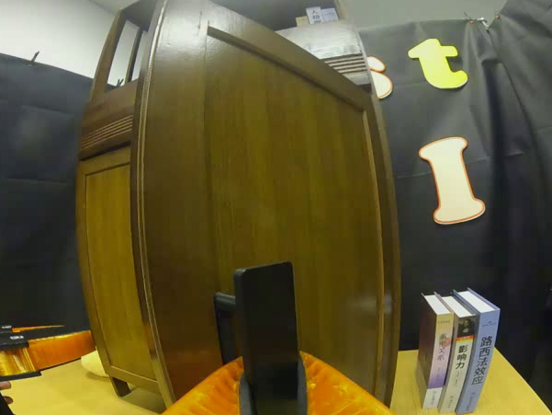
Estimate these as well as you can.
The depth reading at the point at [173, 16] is one hundred fifty-four millimetres.
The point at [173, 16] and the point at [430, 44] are one thousand one hundred seventy-two millimetres apart.
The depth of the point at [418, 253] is eight hundred twenty-six millimetres.
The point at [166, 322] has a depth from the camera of one hundred thirty-six millimetres.
